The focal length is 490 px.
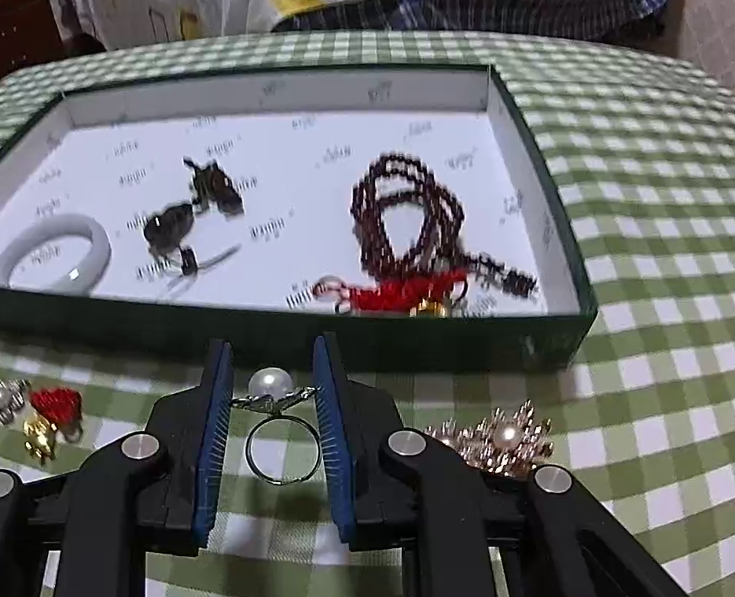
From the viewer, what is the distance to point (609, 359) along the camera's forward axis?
182 millimetres

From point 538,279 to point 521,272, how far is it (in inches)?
0.40

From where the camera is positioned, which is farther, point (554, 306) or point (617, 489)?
point (554, 306)

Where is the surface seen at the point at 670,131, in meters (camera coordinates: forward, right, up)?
(0.304, 0.242, 0.115)

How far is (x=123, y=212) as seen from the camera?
24.5 cm

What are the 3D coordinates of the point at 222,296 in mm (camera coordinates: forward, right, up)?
(205, -63, 0)

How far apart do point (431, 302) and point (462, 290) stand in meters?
0.016

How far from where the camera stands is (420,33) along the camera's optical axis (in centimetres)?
47.3

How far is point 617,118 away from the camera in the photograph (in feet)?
1.032

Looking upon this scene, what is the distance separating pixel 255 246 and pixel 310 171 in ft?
0.217

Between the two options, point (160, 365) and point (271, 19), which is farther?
point (271, 19)

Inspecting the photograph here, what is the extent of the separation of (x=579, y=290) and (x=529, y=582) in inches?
4.90

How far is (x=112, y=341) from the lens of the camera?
0.179 metres

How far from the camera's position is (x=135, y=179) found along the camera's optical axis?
0.265 m

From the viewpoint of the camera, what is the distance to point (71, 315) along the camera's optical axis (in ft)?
0.544

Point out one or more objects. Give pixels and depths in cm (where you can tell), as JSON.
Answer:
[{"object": "white bangle", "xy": [56, 252]}, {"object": "gold pearl flower", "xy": [500, 439], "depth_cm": 15.1}, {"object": "red-and-gold charm", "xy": [52, 415], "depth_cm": 15.2}, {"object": "pearl brooch", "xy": [2, 401], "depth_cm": 15.7}, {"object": "dark pendant", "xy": [181, 219], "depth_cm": 22.8}, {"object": "pearl ring", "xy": [277, 419]}]

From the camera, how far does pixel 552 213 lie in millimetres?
199

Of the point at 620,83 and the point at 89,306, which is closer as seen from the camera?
the point at 89,306
